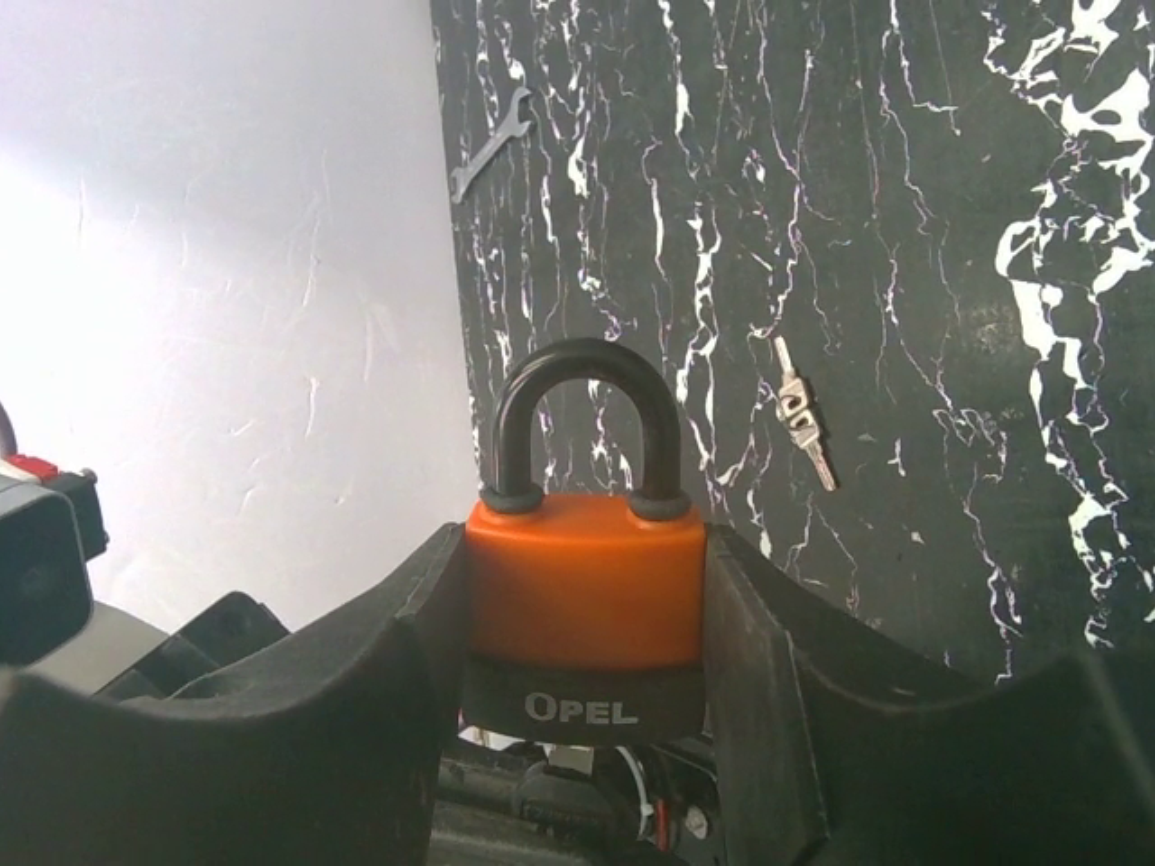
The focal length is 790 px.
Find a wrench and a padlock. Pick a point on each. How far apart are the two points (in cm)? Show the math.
Wrench: at (511, 127), depth ≈ 64.3 cm
Padlock: at (585, 677), depth ≈ 13.5 cm
Gap in the image plane ≈ 30.7 cm
Depth gap = 64.3 - 13.5 = 50.8 cm
Distance = √(gap in the image plane² + depth gap²) = √(30.7² + 50.8²) = 59.4 cm
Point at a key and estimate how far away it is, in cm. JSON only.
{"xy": [793, 396], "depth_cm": 39.1}
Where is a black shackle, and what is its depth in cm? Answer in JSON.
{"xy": [574, 359], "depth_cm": 12.6}
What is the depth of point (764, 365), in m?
0.41
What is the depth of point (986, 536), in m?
0.31
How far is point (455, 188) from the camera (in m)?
0.76
